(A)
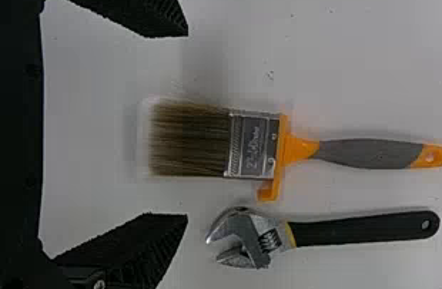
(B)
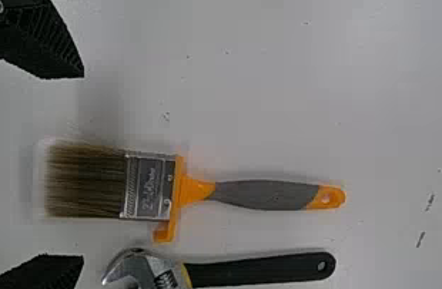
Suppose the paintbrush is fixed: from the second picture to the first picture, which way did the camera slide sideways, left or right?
left
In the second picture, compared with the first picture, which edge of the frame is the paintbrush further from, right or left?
right
